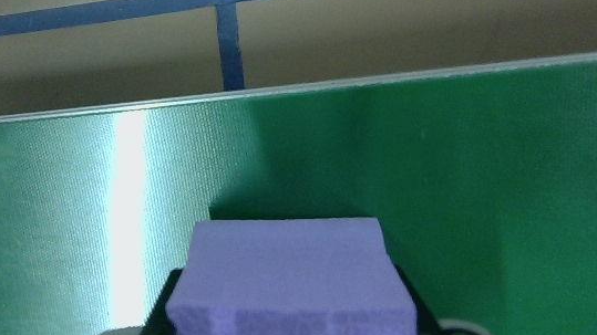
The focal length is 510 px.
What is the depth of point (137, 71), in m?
0.250
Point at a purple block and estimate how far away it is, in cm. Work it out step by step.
Position in the image: (292, 280)
Opposite edges: (172, 295), (410, 295)
Size in pixels = 410 - 172 = 238 px
True size ~ 6.1 cm
Depth = focal length * true size / size in pixels = 510 * 6.1 / 238 = 13.1 cm
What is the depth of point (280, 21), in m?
0.234
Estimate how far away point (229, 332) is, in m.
0.126
